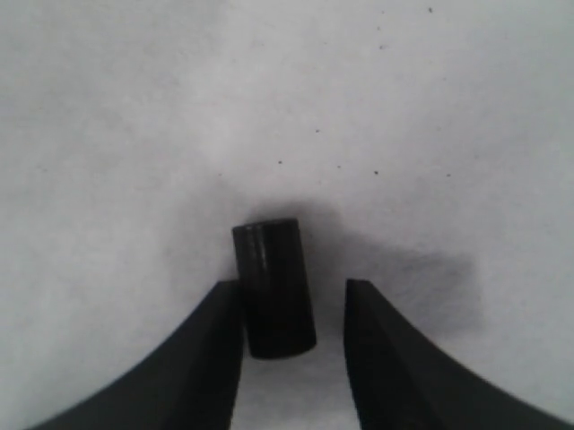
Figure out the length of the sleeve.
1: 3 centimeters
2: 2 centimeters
1: 3 centimeters
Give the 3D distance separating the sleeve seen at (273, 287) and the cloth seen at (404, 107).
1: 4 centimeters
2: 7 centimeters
2: 7 centimeters
